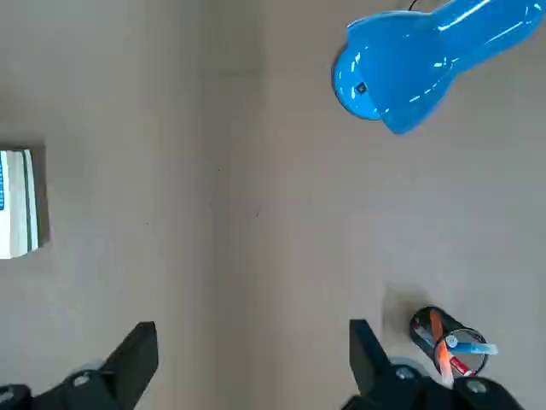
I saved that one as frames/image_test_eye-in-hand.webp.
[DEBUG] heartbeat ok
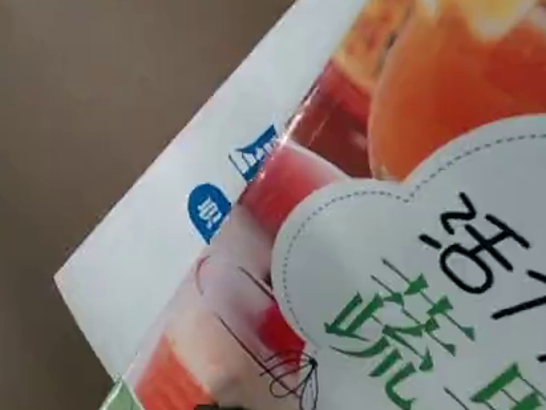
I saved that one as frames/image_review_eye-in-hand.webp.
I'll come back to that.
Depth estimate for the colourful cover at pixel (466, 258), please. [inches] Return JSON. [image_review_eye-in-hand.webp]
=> {"answer_in": 4.5}
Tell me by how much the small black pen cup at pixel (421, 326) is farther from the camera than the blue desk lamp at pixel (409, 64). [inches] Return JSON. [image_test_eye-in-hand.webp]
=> {"answer_in": 12.8}
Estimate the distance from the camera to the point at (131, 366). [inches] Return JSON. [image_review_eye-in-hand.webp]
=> {"answer_in": 6.6}
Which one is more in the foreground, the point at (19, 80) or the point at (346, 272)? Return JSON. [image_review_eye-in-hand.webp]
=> {"answer": "point at (346, 272)"}
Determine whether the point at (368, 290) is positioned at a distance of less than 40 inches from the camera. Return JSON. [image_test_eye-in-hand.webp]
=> {"answer": true}
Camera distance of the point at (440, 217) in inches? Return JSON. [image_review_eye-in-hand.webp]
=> {"answer_in": 4.6}
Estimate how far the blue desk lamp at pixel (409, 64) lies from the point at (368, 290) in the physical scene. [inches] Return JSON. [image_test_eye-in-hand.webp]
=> {"answer_in": 17.3}
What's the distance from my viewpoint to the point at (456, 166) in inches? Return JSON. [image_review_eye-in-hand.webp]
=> {"answer_in": 4.5}
